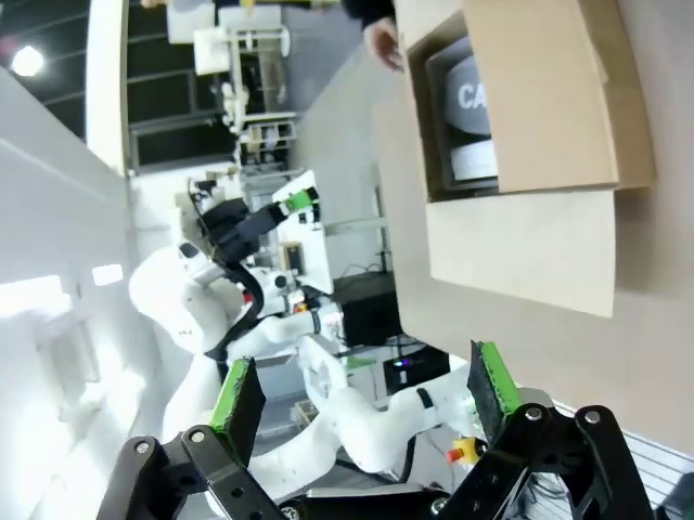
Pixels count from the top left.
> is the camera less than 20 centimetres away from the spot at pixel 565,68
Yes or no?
No.
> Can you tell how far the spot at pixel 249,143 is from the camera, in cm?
About 495.5 centimetres.
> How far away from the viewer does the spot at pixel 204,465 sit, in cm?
About 8.6 centimetres.
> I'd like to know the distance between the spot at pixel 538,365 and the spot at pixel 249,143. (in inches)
About 197.0 inches.
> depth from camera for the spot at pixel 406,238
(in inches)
About 36.9 inches.
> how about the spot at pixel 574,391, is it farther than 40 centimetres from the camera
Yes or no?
Yes.
